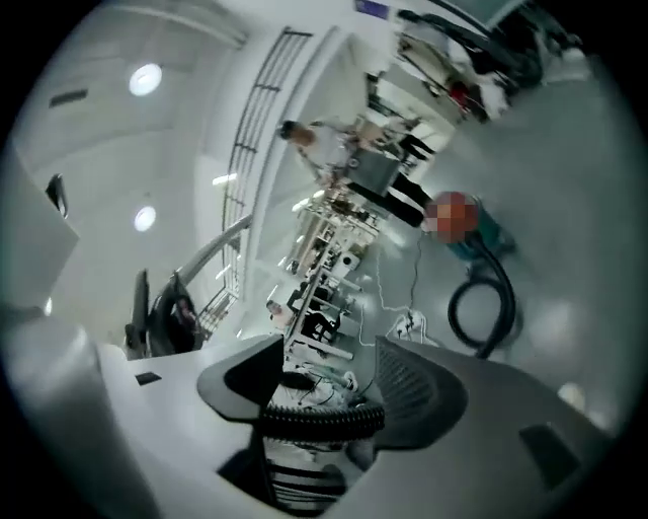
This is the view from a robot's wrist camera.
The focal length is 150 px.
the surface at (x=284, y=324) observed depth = 239 centimeters.
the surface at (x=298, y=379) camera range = 91 centimeters.
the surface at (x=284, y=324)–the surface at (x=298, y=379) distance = 159 centimeters.
